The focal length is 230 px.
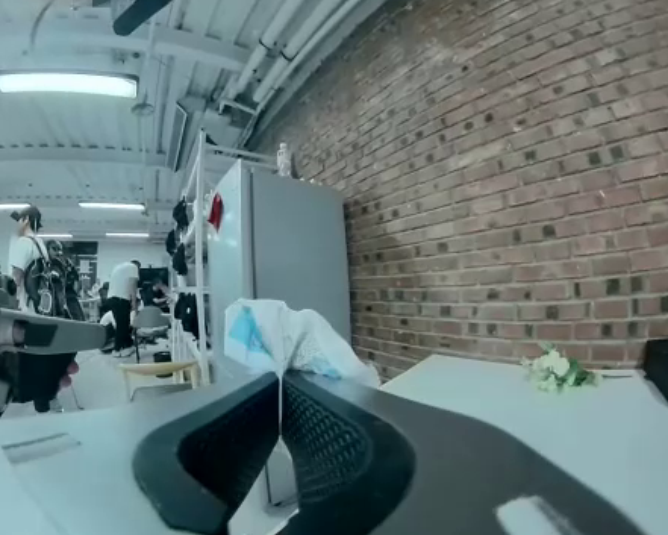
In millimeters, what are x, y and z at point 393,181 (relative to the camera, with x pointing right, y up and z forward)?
(272, 382, 1001)

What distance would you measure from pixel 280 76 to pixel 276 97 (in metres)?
0.497

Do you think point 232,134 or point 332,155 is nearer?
point 332,155

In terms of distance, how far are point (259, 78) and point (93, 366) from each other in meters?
3.894

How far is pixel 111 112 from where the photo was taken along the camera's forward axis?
4.672ft

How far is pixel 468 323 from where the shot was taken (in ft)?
2.579

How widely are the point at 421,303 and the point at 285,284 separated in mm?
551

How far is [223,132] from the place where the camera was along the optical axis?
6.154 feet

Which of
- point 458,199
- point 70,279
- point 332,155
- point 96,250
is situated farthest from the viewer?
point 96,250

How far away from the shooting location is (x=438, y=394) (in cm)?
57.6

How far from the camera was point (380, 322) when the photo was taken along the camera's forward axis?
3.496 ft

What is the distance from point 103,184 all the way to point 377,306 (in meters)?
4.678

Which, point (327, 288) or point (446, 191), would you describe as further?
point (327, 288)

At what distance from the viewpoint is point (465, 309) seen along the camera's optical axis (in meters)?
0.795

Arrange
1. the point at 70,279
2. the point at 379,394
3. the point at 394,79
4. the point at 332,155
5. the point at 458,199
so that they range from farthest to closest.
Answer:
the point at 70,279 > the point at 332,155 > the point at 394,79 > the point at 458,199 > the point at 379,394

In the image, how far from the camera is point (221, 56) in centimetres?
118.9

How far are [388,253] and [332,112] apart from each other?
0.936 m

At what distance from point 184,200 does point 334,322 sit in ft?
5.355

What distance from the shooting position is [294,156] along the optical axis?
1.569 meters

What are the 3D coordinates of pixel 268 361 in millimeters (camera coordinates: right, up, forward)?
(-31, -47, 105)

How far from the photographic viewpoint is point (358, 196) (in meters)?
1.150

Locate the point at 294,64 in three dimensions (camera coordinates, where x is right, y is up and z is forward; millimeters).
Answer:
(-200, 1374, 1226)

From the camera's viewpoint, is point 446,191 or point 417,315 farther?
point 417,315
